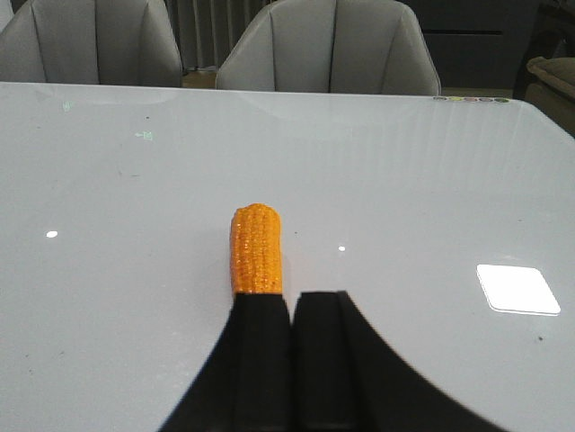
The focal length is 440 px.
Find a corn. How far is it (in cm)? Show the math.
Location: (256, 249)
Edges: (230, 248), (281, 248)
Apparent span = 281 - 230 = 51 px
True span ≈ 4.2 cm
Distance from the camera = focal length * true span / apparent span = 440 * 4.2 / 51 = 36.2 cm
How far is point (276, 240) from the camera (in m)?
0.371
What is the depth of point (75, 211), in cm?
47.9
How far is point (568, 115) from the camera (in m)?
1.329
